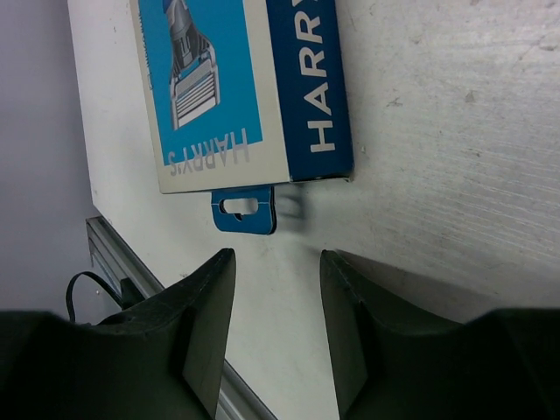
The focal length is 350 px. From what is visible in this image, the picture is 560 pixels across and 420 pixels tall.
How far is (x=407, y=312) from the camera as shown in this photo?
78 mm

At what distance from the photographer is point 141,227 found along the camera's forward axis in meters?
0.360

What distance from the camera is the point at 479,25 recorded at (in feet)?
0.299

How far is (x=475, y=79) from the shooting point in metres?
0.094

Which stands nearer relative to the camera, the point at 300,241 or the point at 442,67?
the point at 442,67

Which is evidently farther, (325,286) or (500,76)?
(325,286)

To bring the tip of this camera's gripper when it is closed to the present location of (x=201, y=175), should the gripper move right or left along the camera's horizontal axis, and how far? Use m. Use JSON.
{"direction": "left", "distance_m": 0.032}

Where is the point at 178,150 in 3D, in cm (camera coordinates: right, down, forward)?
(-5.0, -2.9, 17.2)

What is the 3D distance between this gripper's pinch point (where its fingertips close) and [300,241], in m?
0.021

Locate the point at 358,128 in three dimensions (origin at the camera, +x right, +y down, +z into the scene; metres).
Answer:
(0.030, -0.030, 0.128)

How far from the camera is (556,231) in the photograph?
8.6 centimetres

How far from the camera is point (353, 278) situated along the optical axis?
10.5 cm

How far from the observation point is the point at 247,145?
0.127m

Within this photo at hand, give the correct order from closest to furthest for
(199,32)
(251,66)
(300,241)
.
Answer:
1. (251,66)
2. (199,32)
3. (300,241)

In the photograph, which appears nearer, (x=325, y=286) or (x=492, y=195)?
(x=492, y=195)

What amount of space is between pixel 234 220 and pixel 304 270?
0.042 meters

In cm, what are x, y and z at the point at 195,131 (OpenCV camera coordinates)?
(-3.8, -3.5, 15.7)

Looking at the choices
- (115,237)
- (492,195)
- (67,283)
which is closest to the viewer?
(492,195)

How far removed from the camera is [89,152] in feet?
1.628

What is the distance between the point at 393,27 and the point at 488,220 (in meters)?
0.067

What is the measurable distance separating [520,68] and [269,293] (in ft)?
0.492

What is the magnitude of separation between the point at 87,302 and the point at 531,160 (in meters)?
0.694

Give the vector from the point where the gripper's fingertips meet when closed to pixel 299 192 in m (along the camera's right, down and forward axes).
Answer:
(0.013, -0.026, 0.010)

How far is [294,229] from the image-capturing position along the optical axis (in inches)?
6.55

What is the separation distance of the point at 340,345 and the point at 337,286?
16 millimetres

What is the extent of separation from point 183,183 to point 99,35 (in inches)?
11.32

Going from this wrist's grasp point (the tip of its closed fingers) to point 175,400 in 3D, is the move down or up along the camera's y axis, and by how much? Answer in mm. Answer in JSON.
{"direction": "down", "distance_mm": 20}
